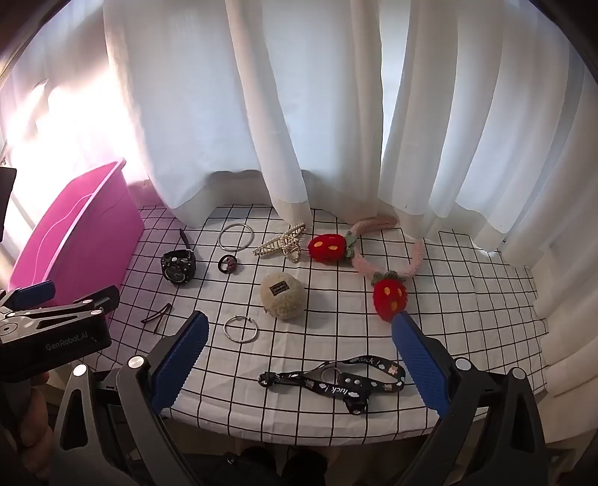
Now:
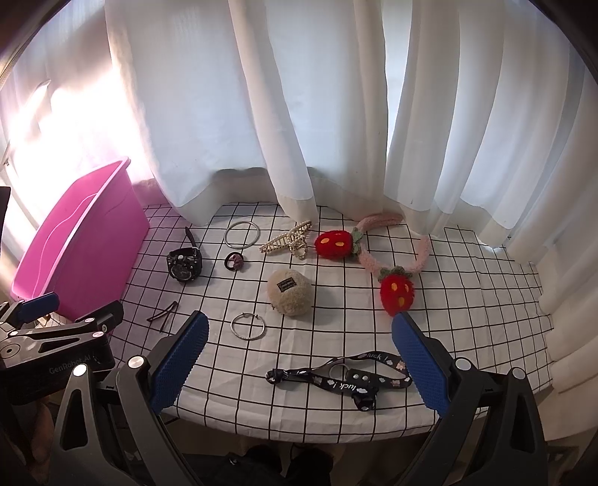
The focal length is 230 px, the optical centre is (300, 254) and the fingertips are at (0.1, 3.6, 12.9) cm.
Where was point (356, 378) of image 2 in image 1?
[347, 381]
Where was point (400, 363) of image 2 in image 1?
[392, 367]
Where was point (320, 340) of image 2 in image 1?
[312, 344]
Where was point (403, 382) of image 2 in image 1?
[395, 386]
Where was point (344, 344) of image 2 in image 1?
[336, 348]
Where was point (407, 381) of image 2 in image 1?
[399, 386]
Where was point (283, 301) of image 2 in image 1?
[276, 305]
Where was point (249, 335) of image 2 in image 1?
[241, 338]
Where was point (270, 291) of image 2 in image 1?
[262, 294]
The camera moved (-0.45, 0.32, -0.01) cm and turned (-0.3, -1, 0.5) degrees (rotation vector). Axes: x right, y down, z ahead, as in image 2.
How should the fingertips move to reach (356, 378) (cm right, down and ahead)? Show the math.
Match in image 1: (347, 381)
Lens distortion: too large to triangulate
Estimated depth ≈ 27.9 cm
Right of the camera ≈ 7.7 cm
Down from the camera ≈ 17.1 cm
From the fingertips = (right, down, depth) - fingertips = (7.7, 17.1, 27.9) - (0.1, 3.6, 12.9) = (7.6, 13.5, 15.0) cm
Between the fingers? no
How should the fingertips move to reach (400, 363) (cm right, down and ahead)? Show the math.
Match in image 1: (392, 367)
Lens distortion: too large to triangulate
Estimated depth ≈ 27.5 cm
Right of the camera ≈ 14.0 cm
Down from the camera ≈ 15.3 cm
From the fingertips = (right, down, depth) - fingertips = (14.0, 15.3, 27.5) - (0.1, 3.6, 12.9) = (13.9, 11.7, 14.6) cm
Between the fingers? no
